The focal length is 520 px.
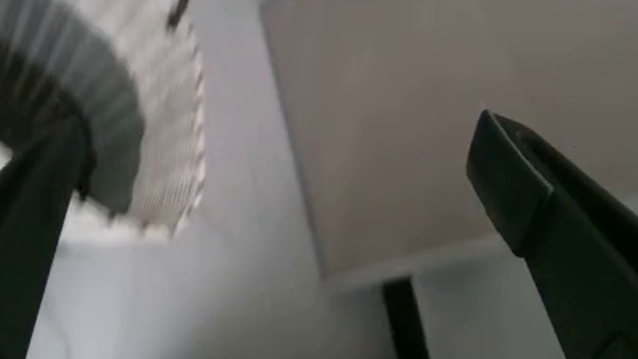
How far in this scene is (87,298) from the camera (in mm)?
870

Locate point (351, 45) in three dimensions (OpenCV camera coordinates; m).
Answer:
(0.074, -0.328, 1.280)

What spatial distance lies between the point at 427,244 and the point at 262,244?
35.2 cm

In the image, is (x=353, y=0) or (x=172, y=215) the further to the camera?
(x=353, y=0)

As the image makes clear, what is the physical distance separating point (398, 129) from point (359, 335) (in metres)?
0.513

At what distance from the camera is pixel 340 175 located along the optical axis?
127.4 cm

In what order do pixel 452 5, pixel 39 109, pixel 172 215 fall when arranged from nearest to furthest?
pixel 172 215 → pixel 39 109 → pixel 452 5

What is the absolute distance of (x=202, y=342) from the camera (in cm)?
100.8

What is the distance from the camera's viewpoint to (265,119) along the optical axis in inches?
51.44

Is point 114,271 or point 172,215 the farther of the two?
point 114,271

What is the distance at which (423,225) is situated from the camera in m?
1.143

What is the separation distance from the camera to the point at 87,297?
87.0 cm

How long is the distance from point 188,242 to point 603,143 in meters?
0.773

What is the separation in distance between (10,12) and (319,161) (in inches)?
31.22

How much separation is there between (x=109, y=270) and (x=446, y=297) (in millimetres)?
754

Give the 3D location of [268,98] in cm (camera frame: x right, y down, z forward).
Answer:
(-13.5, -21.0, 133.2)

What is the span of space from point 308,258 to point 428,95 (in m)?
0.467

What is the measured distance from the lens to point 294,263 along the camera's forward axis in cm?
123.4

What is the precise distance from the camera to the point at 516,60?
41.22 inches

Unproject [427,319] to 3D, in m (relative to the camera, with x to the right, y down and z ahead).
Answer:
(0.242, 0.324, 1.294)

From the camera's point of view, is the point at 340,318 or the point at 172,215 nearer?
the point at 172,215

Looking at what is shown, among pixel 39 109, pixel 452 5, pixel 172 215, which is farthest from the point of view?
pixel 452 5

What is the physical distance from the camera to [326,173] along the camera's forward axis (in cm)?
130.0
